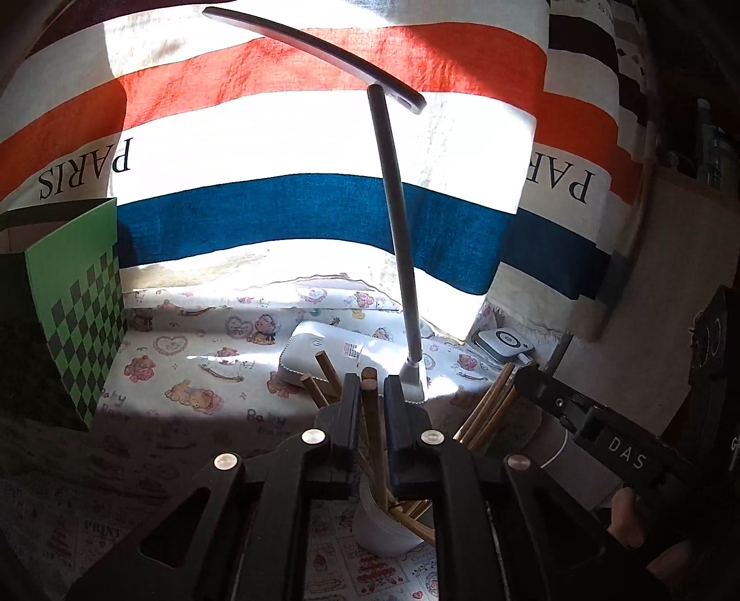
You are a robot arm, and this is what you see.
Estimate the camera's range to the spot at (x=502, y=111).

Looks like 13.9 cm.

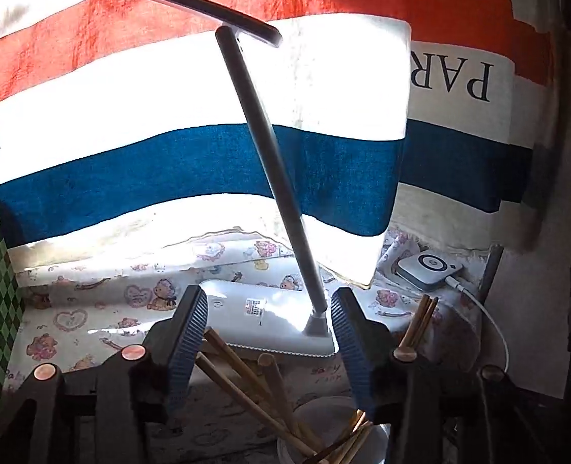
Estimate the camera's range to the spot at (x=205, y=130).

Looks like 24.1 cm.

